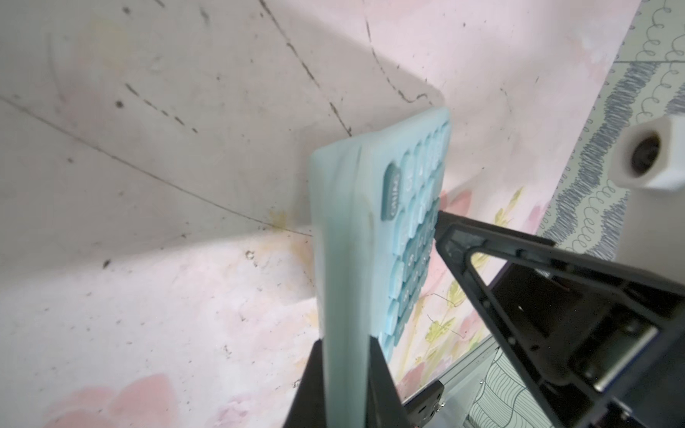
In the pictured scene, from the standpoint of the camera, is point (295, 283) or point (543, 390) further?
point (295, 283)

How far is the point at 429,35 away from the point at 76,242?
164mm

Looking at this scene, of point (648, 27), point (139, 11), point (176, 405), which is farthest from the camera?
point (648, 27)

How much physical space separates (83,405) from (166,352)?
3.1cm

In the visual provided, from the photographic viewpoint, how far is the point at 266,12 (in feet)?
0.283

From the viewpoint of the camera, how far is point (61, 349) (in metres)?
0.093

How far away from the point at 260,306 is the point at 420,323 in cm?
18.0

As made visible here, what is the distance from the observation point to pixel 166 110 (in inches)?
3.24

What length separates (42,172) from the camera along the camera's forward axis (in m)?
0.073

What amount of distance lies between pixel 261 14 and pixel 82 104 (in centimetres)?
5.9

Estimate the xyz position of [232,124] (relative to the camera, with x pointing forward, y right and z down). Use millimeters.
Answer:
(94, -40, -31)

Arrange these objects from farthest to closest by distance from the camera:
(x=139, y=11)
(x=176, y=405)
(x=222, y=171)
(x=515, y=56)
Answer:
(x=515, y=56), (x=176, y=405), (x=222, y=171), (x=139, y=11)

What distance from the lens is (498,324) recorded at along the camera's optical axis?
0.114m

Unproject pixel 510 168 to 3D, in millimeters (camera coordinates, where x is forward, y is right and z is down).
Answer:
(237, 156, -40)

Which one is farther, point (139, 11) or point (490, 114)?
point (490, 114)

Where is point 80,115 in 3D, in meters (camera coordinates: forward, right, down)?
(0.072, -0.073, -0.026)

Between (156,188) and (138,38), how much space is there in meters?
0.042

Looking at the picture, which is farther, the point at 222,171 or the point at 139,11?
the point at 222,171

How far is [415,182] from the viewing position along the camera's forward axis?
106mm

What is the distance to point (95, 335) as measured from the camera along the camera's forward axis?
9.7 centimetres

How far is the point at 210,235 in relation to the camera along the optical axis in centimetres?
10.7

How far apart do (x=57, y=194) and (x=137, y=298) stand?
0.043m

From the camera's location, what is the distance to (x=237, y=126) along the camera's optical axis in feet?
0.314
